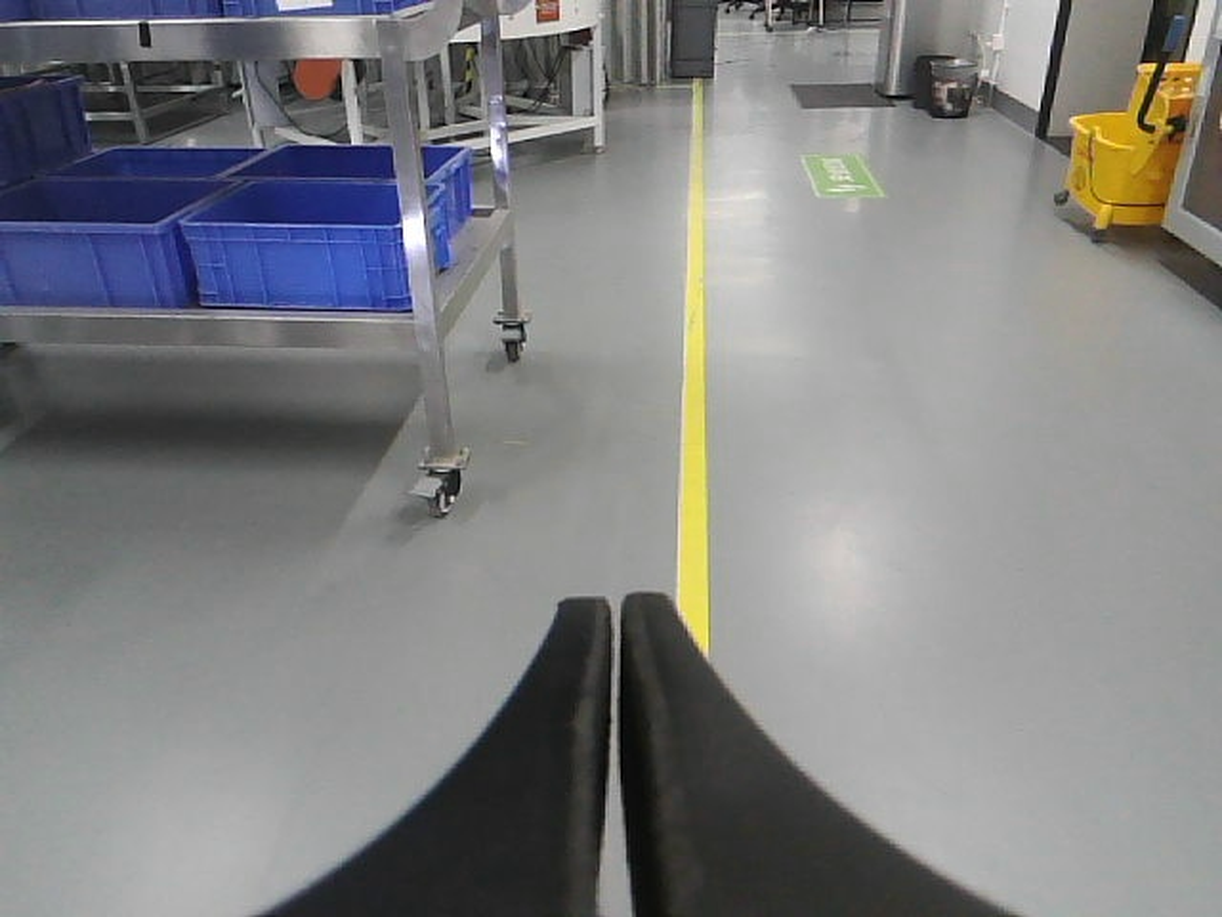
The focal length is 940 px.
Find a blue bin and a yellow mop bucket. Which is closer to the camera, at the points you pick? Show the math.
Blue bin: pixel (316, 239), depth ≈ 169.8 cm
Yellow mop bucket: pixel (1127, 163), depth ≈ 302.8 cm
Depths: 169.8 < 302.8
Closer to the camera: blue bin
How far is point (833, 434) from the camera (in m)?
2.069
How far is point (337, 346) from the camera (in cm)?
171.3
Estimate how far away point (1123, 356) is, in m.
2.402
